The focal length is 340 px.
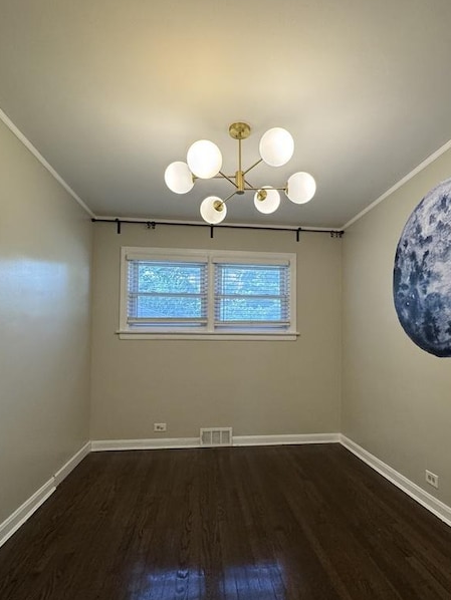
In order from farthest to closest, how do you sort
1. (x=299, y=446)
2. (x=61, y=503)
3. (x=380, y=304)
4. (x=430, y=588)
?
(x=299, y=446), (x=380, y=304), (x=61, y=503), (x=430, y=588)

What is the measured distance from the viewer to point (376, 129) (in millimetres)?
2280

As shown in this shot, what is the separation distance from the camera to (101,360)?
397 centimetres

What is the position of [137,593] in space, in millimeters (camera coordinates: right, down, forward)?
(-443, 1491, 1644)

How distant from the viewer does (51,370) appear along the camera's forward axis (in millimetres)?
2953

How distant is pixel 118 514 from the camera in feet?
8.00

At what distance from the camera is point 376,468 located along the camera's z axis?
10.3ft

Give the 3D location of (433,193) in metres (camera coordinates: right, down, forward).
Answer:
(1.56, -0.79, 2.51)

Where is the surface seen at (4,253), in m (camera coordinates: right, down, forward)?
(-1.40, -0.28, 2.32)

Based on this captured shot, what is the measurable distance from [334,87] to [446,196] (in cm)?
115

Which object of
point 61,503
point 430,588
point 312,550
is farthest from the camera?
point 61,503

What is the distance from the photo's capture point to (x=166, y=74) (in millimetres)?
1908

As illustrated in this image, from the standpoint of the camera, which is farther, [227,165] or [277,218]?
[277,218]

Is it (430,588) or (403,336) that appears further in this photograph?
(403,336)

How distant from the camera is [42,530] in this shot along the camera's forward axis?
7.42ft

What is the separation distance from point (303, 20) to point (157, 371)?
3.37 metres

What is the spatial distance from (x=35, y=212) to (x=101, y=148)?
691mm

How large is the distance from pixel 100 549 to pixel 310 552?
128 centimetres

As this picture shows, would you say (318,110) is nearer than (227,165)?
Yes

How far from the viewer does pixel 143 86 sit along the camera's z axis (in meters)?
2.01

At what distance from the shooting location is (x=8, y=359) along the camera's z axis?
2328 millimetres

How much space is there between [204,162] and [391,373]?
242 cm

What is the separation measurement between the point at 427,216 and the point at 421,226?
0.09 meters
